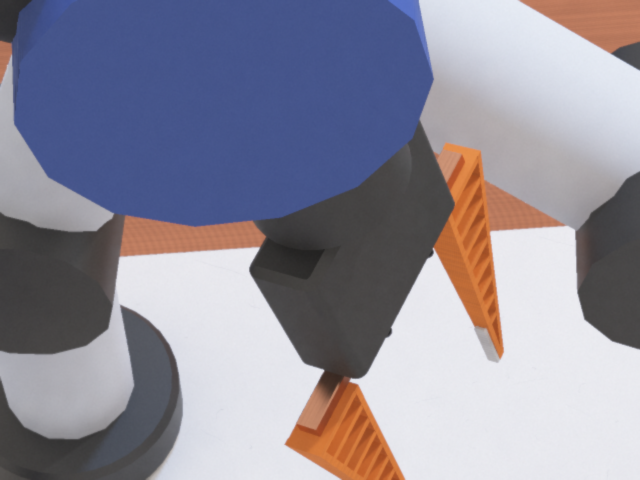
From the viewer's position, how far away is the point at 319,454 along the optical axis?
65.5 cm

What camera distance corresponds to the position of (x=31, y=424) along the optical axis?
1.07 metres

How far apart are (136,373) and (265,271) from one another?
491 millimetres

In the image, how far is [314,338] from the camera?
2.108 ft

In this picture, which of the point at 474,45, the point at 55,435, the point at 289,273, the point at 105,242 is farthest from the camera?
the point at 55,435

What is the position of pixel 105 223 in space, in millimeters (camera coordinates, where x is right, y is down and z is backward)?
(-104, -8, -937)

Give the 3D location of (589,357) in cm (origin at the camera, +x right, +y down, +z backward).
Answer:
(15.9, 6.9, -114.0)

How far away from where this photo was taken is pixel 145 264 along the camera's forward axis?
1185mm

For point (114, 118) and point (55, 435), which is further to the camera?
point (55, 435)

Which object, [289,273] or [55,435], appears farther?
[55,435]

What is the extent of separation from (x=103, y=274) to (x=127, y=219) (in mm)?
430

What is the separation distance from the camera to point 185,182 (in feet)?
1.74

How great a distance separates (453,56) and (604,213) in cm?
9.0

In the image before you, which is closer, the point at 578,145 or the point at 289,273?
the point at 289,273

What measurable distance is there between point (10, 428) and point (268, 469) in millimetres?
147

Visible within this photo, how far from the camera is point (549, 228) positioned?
119.5cm

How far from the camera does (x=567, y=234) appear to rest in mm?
1192

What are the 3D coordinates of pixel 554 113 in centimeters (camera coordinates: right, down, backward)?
(9.4, -5.1, -77.5)

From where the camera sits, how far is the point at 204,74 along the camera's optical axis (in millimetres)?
496

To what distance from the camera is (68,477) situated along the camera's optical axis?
1.06 m

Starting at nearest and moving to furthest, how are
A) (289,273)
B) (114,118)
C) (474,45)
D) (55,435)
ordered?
(114,118) < (289,273) < (474,45) < (55,435)

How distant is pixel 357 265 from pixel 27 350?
0.38 m

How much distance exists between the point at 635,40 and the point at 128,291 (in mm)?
361
